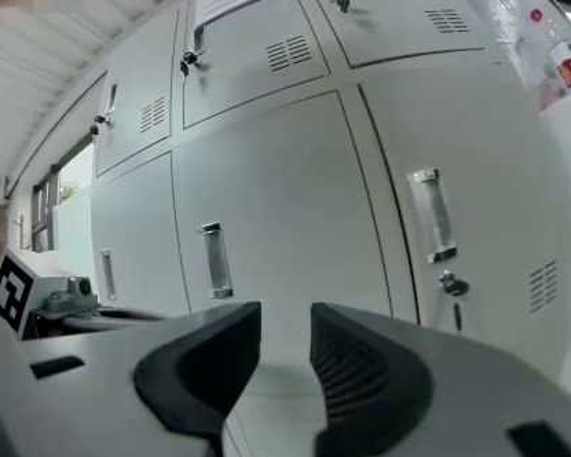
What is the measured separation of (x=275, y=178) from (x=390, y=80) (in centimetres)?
21.3

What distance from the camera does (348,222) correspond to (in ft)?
0.82

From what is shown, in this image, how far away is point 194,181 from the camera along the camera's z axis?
0.31m

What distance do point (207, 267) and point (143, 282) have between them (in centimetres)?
15.3

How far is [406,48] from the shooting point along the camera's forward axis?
0.22 metres

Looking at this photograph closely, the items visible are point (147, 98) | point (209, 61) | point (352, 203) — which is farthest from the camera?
point (147, 98)

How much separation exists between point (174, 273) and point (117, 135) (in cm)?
35.3

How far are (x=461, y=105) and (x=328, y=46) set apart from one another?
0.22 metres

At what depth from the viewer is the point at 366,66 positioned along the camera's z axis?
23.6 centimetres

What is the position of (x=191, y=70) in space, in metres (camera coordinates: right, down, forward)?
(-0.184, -0.303, 0.316)

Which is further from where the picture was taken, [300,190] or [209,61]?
[209,61]

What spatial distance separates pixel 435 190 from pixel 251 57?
353 millimetres

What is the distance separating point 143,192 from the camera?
33.7 cm

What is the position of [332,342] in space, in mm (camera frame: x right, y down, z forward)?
(22, 55, 94)

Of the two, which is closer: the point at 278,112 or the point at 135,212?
the point at 278,112

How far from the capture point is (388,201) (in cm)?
23.6

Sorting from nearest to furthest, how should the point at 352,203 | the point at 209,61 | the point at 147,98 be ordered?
the point at 352,203 < the point at 209,61 < the point at 147,98

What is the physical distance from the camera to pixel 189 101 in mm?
315

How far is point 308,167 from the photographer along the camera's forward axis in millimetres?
261

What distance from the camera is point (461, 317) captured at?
0.21 m

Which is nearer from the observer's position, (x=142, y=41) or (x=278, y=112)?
(x=278, y=112)

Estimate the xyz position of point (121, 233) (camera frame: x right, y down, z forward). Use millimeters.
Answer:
(-326, 17, 354)

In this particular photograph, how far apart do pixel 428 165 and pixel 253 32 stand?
37.4 cm
